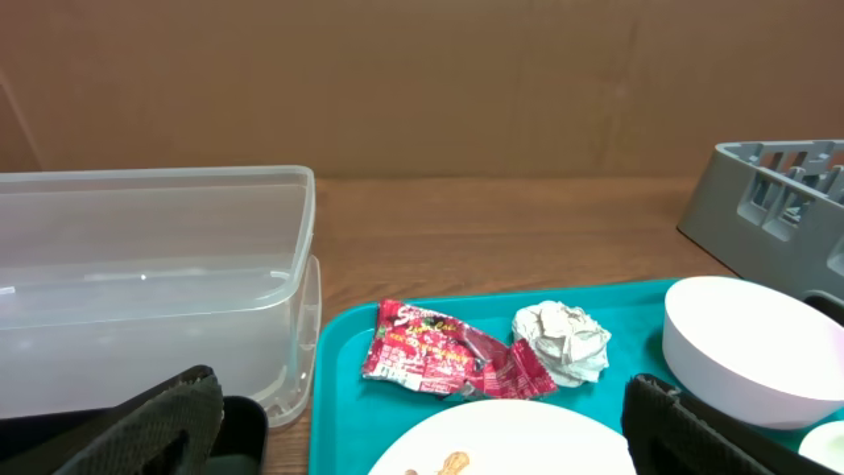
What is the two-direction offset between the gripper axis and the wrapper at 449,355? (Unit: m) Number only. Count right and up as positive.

(+0.018, -0.136)

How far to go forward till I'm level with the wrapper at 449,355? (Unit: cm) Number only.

16.6

